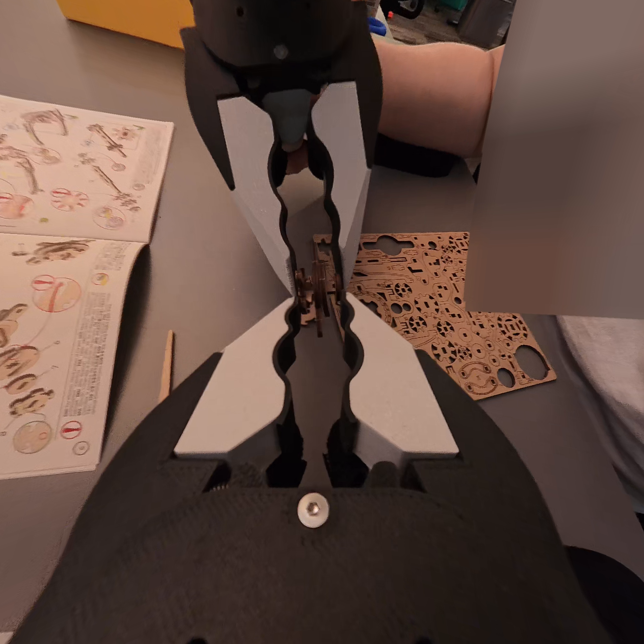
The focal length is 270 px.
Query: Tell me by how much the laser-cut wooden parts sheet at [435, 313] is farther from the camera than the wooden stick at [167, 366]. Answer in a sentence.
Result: Along the optical axis, the laser-cut wooden parts sheet at [435, 313] is offset behind the wooden stick at [167, 366] by 7.0cm.
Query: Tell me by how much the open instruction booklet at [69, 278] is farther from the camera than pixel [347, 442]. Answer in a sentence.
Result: Along the optical axis, the open instruction booklet at [69, 278] is offset behind pixel [347, 442] by 8.3cm.
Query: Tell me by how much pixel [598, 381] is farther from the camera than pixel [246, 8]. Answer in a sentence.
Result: Along the optical axis, pixel [598, 381] is offset behind pixel [246, 8] by 9.0cm.
